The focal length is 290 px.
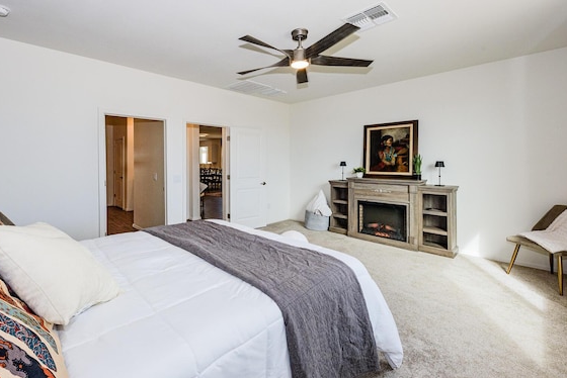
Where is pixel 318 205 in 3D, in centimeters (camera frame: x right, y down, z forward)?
(67, 32, 549)

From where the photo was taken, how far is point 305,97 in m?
5.72

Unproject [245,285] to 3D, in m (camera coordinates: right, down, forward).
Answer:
(-0.20, 0.50, 1.46)

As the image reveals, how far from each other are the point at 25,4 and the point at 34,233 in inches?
94.1

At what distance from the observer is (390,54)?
139 inches

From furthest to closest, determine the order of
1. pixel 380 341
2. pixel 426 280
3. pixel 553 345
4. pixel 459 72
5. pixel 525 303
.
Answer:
pixel 459 72
pixel 426 280
pixel 525 303
pixel 553 345
pixel 380 341

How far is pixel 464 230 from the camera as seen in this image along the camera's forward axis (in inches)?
167

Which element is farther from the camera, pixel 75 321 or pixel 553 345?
pixel 553 345

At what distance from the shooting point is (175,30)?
2905mm

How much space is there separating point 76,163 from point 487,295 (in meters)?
4.94

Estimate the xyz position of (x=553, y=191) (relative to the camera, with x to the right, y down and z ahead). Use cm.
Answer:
(330, 3, 356)

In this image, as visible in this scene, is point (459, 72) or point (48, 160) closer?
point (48, 160)

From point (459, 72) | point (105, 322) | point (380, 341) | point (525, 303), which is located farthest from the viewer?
point (459, 72)

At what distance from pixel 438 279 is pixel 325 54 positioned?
297 centimetres

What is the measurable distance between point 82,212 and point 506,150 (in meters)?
5.62

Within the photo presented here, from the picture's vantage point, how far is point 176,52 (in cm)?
343

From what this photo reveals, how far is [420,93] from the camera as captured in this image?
4.53m

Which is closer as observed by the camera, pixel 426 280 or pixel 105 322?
pixel 105 322

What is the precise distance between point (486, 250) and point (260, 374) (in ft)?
13.5

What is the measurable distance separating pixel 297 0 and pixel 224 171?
11.2 feet

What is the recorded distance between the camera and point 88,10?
2.51 metres

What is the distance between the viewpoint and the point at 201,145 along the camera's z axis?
14.9m

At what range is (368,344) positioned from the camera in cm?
164
